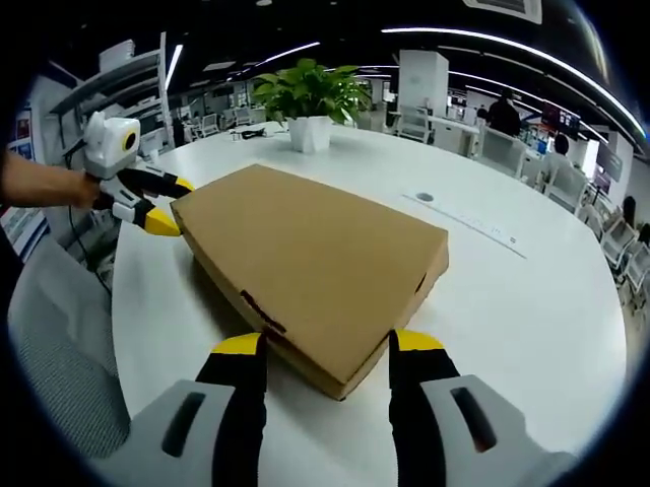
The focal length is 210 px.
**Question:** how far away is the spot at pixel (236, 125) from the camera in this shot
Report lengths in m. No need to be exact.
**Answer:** 4.87 metres.

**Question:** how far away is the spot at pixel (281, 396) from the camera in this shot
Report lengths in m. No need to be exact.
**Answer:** 0.15 metres.

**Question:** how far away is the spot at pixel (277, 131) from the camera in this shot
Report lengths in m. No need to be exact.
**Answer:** 1.10 metres.

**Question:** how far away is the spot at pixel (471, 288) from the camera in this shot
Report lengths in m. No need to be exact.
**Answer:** 0.23 metres.

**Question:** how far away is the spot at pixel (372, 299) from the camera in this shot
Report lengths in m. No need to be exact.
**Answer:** 0.11 metres.

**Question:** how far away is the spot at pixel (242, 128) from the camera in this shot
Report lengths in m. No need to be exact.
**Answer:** 1.38 metres.

